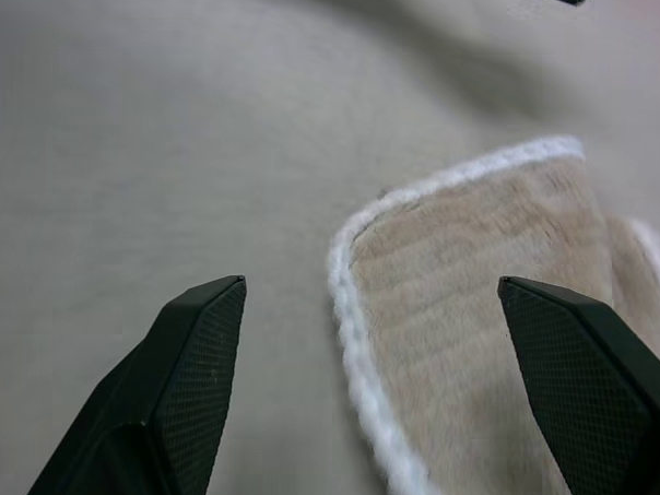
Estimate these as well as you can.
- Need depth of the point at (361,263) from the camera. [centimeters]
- It's roughly 16.5 cm from the lens.
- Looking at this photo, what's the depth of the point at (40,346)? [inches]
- That's 4.6 in.
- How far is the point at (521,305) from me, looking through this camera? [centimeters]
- Depth: 9.5 cm.
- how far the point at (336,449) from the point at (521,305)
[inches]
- The distance is about 2.7 in.
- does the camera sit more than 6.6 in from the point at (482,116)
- yep
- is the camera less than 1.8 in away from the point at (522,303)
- nope
